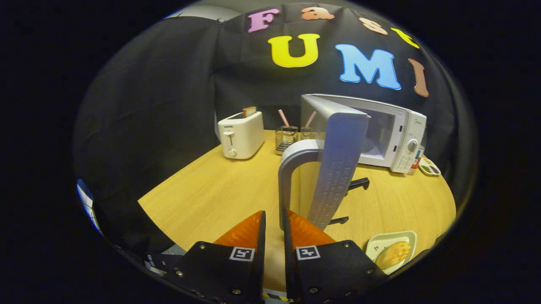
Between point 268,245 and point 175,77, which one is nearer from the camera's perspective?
point 268,245

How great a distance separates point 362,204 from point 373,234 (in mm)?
100

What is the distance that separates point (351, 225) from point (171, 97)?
95.5 centimetres

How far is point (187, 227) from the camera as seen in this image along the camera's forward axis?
0.24 meters

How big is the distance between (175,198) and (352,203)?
49.9 cm

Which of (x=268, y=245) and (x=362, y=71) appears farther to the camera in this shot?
(x=362, y=71)

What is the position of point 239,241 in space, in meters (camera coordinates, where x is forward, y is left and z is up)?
(0.082, 0.026, -0.071)

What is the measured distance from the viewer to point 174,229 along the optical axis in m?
0.23

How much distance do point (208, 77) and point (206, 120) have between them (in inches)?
14.24

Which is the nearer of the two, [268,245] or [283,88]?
[268,245]

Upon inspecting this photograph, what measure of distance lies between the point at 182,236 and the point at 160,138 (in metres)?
0.61

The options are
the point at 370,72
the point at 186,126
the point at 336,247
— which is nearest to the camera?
the point at 336,247

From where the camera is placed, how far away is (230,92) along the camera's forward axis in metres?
0.81

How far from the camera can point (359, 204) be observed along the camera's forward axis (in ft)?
0.87

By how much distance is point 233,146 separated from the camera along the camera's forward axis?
47.3 cm

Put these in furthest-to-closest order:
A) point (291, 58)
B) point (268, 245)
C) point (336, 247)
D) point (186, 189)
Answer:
1. point (291, 58)
2. point (186, 189)
3. point (268, 245)
4. point (336, 247)

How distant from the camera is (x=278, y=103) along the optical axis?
2.475 feet

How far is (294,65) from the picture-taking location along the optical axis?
0.61 metres

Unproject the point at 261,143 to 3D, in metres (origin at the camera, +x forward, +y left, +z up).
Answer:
(0.617, 0.056, 0.073)

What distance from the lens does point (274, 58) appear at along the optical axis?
61.3 cm

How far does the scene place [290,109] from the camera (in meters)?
0.75

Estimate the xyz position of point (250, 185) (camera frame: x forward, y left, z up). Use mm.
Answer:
(379, 68, -92)

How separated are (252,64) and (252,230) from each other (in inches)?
36.87
